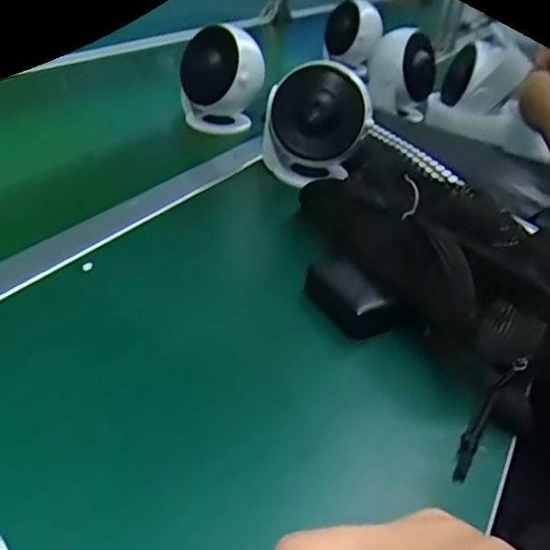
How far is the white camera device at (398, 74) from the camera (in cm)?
82.7
